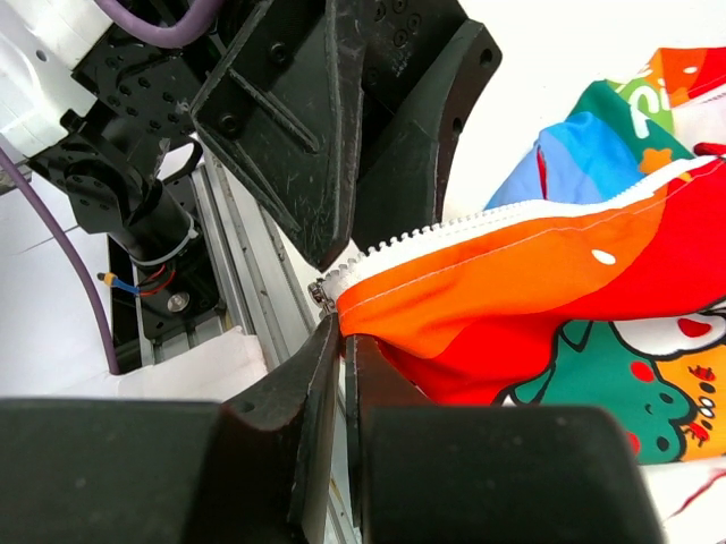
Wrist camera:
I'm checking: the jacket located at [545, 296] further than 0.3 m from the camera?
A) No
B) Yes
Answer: A
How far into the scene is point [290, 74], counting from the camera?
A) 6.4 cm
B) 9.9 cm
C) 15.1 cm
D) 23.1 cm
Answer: C
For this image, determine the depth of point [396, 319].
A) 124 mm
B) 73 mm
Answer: A
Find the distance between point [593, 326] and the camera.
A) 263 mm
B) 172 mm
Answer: A
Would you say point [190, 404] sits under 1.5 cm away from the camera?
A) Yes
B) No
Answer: B
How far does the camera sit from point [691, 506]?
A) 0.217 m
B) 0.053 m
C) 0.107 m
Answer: A
